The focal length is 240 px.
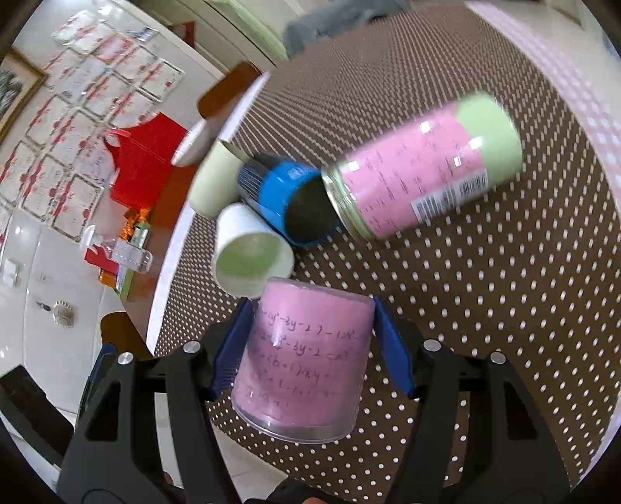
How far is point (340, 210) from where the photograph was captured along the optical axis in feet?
0.482

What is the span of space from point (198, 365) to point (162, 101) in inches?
55.09

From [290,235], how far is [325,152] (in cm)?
13.3

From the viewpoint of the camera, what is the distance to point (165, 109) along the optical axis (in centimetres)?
96.5

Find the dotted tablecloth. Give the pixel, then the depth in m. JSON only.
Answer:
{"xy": [505, 310], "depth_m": 0.110}

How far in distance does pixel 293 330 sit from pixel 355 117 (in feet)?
0.874

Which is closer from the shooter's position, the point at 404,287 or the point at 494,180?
the point at 494,180

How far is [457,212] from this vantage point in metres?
0.157

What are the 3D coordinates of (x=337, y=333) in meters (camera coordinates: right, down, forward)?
(0.010, 0.037, 0.087)

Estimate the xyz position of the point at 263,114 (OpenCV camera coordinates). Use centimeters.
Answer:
(-10.3, -26.7, 45.4)

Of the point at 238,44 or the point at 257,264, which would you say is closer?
the point at 257,264

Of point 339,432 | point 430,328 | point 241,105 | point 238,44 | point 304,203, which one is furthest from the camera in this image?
point 238,44

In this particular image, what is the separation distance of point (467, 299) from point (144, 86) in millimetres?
1484

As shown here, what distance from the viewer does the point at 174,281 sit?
381mm

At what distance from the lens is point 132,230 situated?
757mm

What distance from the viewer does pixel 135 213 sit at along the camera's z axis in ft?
2.606

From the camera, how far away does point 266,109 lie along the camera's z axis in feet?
1.503

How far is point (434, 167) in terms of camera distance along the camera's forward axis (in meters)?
0.120
